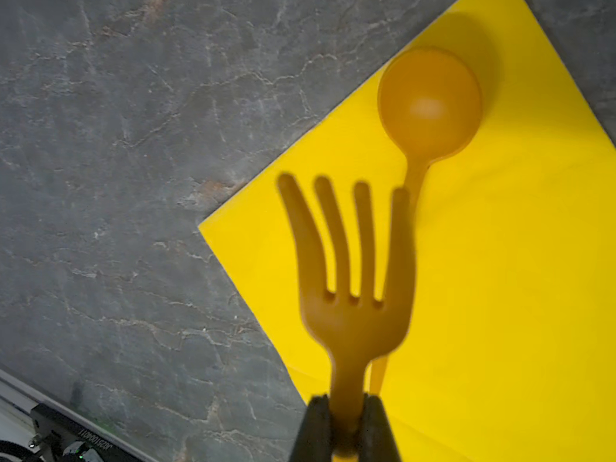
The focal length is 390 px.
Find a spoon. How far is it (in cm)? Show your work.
Pixel: (430, 101)
Endpoints: (391, 138), (482, 110)
Size in the image = sqrt((482 - 391)^2 + (138 - 110)^2) = 95 px
True size ≈ 3.7 cm
Depth = focal length * true size / size in the image = 390 * 3.7 / 95 = 15.2 cm
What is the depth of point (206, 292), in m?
0.260
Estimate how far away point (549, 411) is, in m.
0.177
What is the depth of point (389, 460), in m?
0.072
